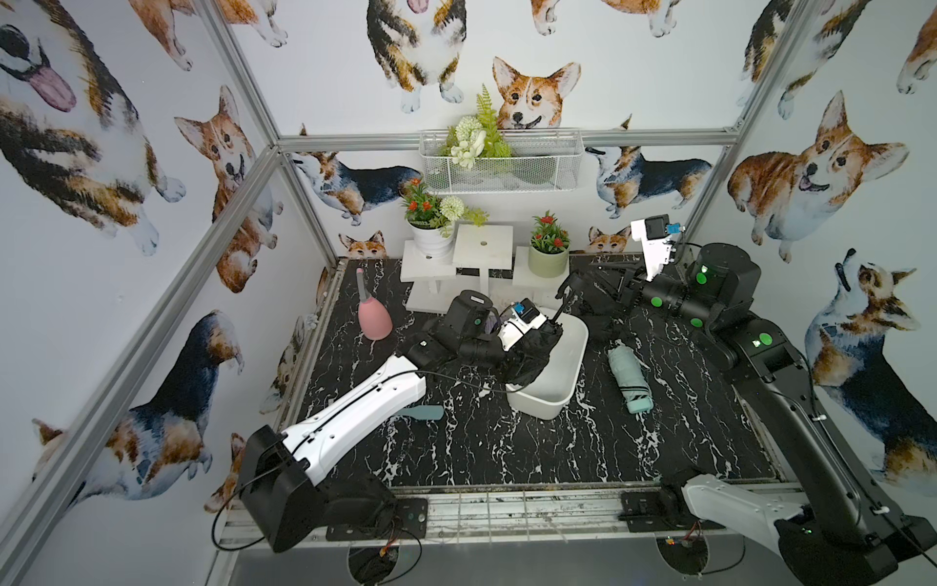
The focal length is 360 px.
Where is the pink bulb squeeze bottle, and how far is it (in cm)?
(376, 323), 99.8 cm
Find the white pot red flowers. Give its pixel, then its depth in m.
(430, 223), 0.903 m
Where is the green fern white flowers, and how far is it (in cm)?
(471, 139), 80.7 cm
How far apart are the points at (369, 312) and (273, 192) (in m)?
0.39
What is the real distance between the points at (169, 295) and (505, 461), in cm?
71.8
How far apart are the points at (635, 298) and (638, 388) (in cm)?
45.6
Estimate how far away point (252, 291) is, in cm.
81.0
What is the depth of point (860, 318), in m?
0.68
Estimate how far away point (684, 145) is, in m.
1.00
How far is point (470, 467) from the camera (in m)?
0.82
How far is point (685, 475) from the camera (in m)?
0.68
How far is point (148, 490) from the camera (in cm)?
58.0
